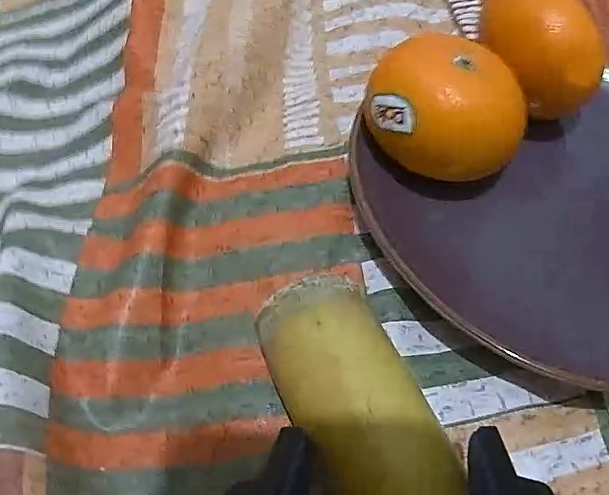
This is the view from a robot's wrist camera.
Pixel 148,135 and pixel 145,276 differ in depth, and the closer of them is pixel 145,276.
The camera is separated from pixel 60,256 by 17.1 centimeters.
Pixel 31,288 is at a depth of 15.8 centimeters.
